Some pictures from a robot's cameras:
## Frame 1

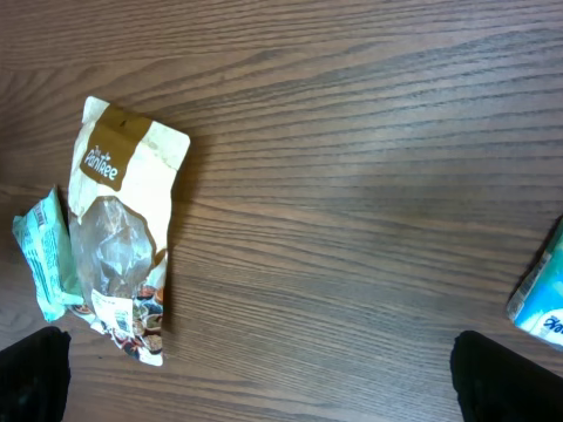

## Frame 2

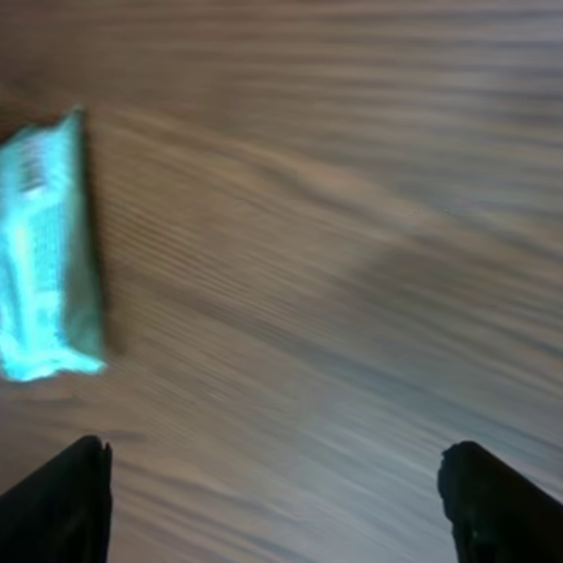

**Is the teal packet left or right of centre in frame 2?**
left

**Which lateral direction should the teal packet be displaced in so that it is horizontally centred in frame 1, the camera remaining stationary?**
right

